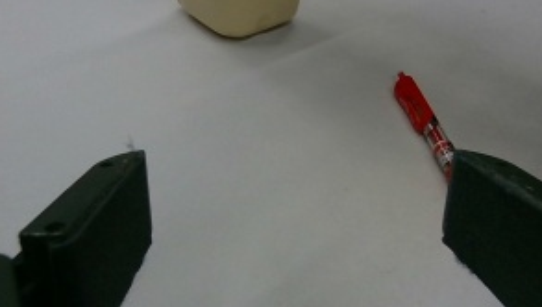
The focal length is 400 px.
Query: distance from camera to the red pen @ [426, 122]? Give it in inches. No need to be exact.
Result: 10 in
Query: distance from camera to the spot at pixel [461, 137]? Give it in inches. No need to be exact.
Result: 10 in
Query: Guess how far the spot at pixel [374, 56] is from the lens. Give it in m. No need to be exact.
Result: 0.32 m
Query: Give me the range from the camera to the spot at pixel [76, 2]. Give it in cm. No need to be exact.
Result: 33 cm
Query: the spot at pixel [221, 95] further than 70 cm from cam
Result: No
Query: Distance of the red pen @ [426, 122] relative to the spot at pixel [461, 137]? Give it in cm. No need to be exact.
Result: 3 cm
